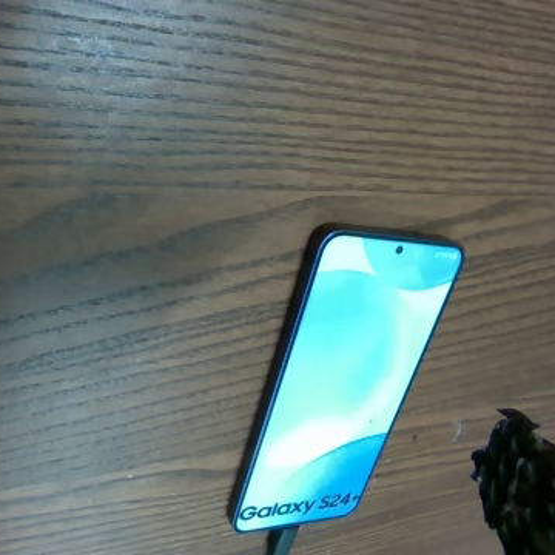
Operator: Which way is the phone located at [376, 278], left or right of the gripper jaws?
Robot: right
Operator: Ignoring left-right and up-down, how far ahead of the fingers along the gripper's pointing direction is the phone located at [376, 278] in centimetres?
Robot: 11.2
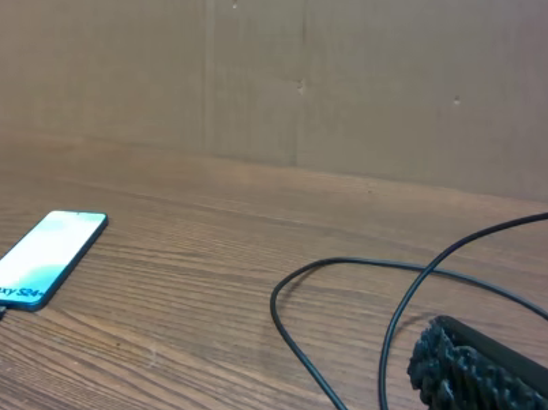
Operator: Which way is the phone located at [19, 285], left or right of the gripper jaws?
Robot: left
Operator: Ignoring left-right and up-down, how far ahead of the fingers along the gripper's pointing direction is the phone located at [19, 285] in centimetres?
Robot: 24.9
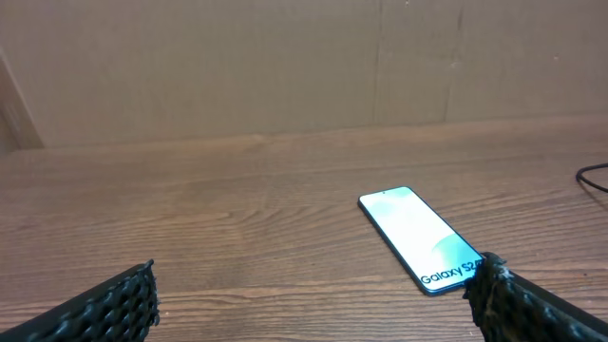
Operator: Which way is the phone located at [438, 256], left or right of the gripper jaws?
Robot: right
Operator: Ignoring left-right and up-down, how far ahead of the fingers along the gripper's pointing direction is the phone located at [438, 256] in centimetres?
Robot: 16.9
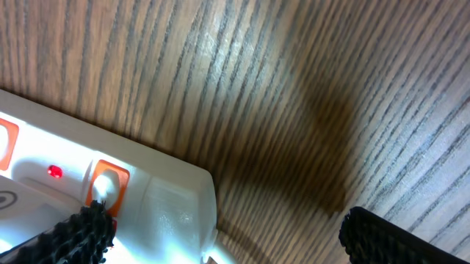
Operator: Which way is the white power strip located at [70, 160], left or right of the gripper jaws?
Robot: left
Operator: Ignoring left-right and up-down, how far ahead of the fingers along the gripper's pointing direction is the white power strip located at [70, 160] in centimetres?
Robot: 1.3
